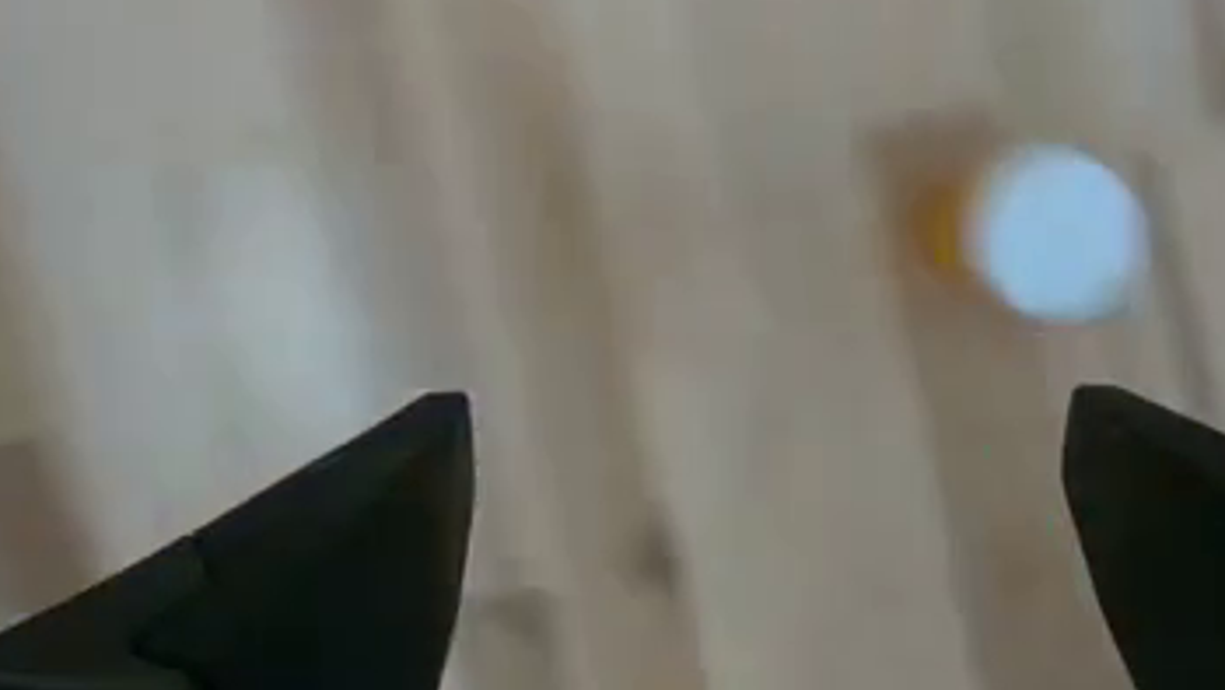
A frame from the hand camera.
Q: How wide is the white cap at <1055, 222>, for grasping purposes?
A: 5.1 cm
